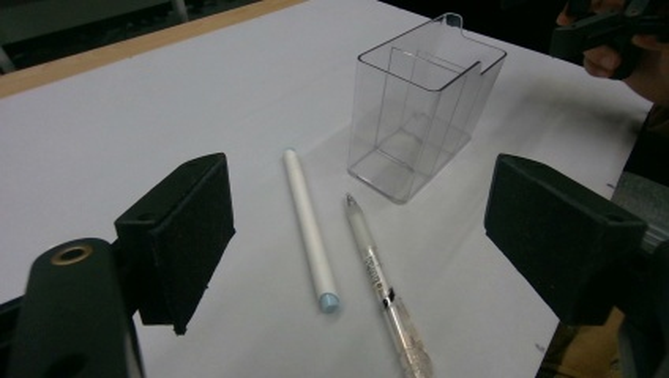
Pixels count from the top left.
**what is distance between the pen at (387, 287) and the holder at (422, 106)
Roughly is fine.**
Approx. 11 cm

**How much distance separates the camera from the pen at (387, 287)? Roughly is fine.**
Approx. 21 cm

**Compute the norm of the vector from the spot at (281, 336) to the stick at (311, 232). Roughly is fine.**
Approx. 7 cm

